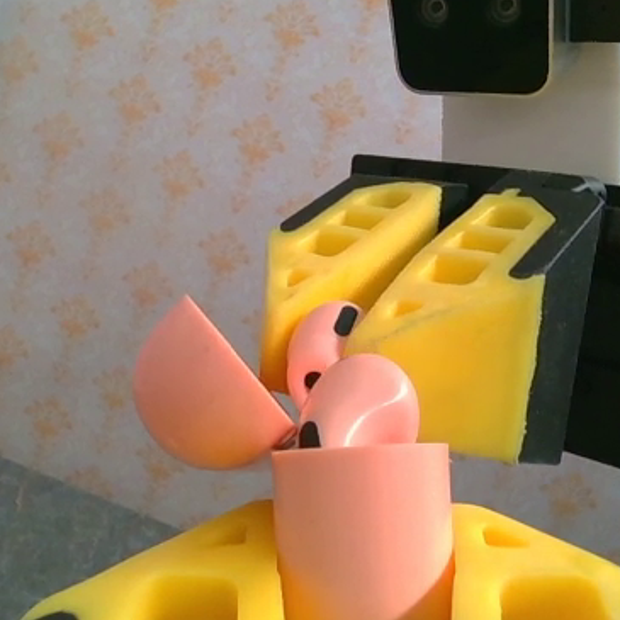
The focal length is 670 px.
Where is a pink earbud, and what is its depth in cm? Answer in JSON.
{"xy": [316, 349], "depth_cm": 10.8}
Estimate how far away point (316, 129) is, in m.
0.684
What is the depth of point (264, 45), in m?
0.681
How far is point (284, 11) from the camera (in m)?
0.675
